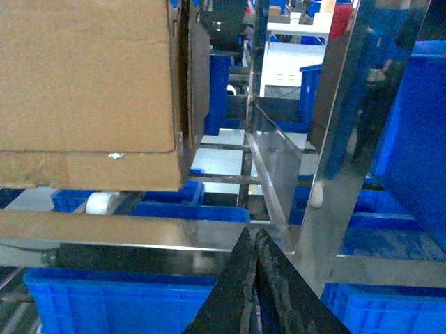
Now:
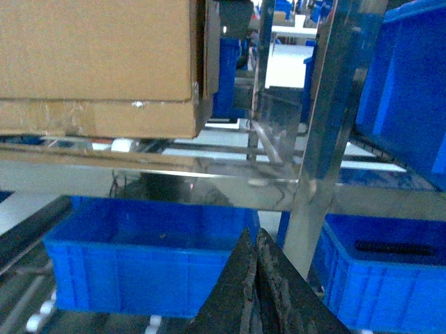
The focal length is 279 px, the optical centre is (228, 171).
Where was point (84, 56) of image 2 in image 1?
[51, 105]
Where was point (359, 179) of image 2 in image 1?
[364, 248]
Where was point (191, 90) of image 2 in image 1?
[175, 140]
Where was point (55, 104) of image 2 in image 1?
[22, 156]
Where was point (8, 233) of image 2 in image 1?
out of view
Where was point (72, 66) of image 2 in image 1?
[38, 117]
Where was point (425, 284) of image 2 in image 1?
[427, 317]
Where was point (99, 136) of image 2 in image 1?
[73, 188]
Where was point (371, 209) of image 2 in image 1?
[375, 278]
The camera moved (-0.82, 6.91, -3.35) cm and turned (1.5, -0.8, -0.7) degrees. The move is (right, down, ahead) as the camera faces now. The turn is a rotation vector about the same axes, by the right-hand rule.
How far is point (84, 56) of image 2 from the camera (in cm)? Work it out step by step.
In image 1: (51, 105)
Lens distortion: small
Without the rotation = (51, 105) rotated by (-1.5, 0.8, 0.7) degrees = (58, 111)
Disparity in y = 111 − 56 = 55 px
Pixels from centre = 111 − 171 = -60 px
Depth = (focal length × move down − pixels from centre × move ahead) / disparity = (279 × 6.91 − (-60) × (-3.35)) / 55 = (1927.89 − 201) / 55 = 1726.89 / 55 = 31.4 cm
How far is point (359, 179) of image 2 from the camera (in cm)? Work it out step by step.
In image 1: (364, 248)
Lens distortion: small
Without the rotation = (364, 248) rotated by (-1.5, 0.8, 0.7) degrees = (369, 258)
Disparity in y = 258 − 179 = 79 px
Pixels from centre = 258 − 171 = 87 px
Depth = (focal length × move down − pixels from centre × move ahead) / disparity = (279 × 6.91 − 87 × (-3.35)) / 79 = (1927.89 − (-291.45)) / 79 = 2219.34 / 79 = 28.1 cm
